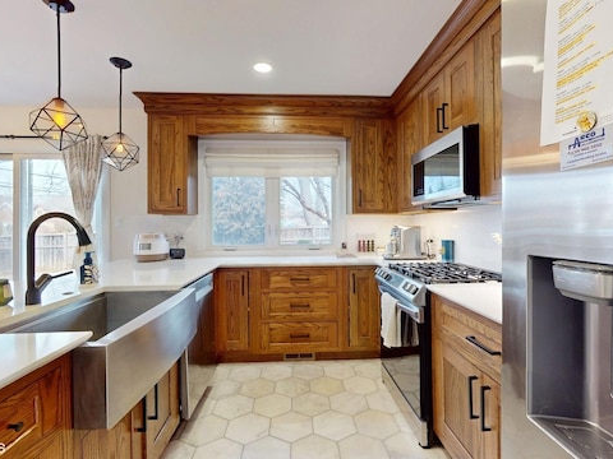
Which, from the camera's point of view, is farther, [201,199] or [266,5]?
[201,199]

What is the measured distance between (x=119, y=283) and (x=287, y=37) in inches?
69.1

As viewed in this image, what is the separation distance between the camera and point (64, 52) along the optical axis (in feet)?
7.41

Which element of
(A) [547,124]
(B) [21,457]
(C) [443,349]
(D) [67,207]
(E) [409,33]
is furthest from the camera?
(D) [67,207]

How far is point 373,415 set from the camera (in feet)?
6.79

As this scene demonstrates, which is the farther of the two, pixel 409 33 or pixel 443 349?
pixel 409 33

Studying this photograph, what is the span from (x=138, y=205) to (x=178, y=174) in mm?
692

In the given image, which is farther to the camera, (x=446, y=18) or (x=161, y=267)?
(x=161, y=267)

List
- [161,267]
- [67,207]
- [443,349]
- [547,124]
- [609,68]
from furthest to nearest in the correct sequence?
[67,207], [161,267], [443,349], [547,124], [609,68]

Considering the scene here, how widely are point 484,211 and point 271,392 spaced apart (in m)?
1.92

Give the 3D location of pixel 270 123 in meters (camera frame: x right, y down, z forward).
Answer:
(-0.33, -0.97, 3.06)

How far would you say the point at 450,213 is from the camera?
104 inches

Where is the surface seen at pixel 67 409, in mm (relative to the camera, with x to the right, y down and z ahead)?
(-668, 504, 942)

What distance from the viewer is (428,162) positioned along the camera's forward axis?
2.27 m

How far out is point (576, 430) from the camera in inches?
25.0

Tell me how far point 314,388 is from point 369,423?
541 mm

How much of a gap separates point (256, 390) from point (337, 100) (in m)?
2.49

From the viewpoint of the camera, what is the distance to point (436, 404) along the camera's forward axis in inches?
67.4

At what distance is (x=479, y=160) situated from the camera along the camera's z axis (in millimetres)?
1751

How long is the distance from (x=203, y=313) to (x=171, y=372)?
65 centimetres

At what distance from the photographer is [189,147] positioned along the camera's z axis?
3098 mm

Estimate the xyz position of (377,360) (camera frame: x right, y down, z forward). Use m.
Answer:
(0.61, 1.13, 2.90)

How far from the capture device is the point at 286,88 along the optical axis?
2831 mm
